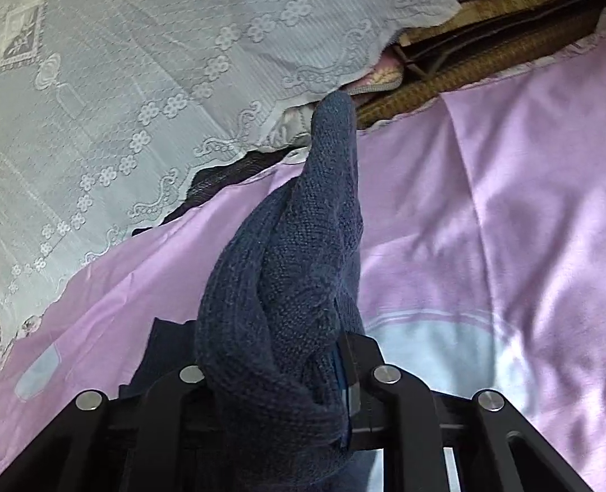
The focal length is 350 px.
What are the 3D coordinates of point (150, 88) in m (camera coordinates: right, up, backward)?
(-0.281, 0.288, -0.542)

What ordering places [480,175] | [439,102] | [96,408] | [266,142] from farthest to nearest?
[266,142]
[439,102]
[480,175]
[96,408]

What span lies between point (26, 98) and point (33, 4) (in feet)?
0.716

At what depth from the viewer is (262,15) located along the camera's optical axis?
44.0 centimetres

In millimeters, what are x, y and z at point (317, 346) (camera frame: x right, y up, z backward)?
(4, -27, -88)

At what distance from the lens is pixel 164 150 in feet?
2.011

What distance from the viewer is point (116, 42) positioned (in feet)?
1.594

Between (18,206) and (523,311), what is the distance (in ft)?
3.315

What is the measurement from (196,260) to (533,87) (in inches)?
18.45

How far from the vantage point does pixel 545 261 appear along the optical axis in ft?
0.601

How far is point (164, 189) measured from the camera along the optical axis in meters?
0.663

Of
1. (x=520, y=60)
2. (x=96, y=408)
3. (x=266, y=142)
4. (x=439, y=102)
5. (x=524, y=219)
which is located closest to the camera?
(x=96, y=408)

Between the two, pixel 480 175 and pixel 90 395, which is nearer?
pixel 90 395

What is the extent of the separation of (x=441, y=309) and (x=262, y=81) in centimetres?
46.0

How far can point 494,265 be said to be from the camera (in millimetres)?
211

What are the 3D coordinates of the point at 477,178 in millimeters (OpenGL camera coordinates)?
(148, 55, -260)

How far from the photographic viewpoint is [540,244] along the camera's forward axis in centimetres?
19.3

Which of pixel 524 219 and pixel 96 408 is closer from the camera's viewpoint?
pixel 96 408

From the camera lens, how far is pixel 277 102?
20.98 inches

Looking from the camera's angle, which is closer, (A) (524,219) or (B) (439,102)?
(A) (524,219)

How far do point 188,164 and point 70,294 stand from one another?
1.357 ft

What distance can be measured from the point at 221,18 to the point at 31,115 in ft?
1.622

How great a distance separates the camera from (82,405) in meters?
0.062
